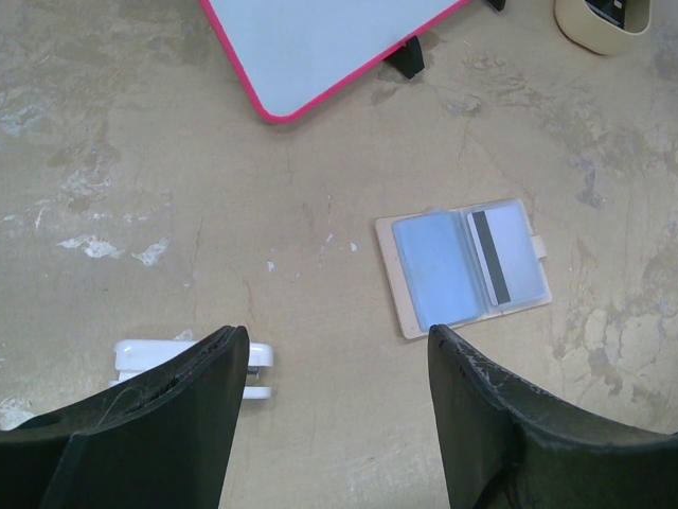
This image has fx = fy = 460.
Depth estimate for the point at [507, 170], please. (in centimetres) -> 44.5 cm from the camera.
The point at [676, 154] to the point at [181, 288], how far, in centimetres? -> Roughly 56.0 cm.
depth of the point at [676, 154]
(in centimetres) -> 51.4 cm from the camera.
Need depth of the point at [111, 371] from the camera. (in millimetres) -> I'd say 318 mm.
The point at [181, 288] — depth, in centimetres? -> Roughly 34.2 cm.
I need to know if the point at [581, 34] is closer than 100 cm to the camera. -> yes
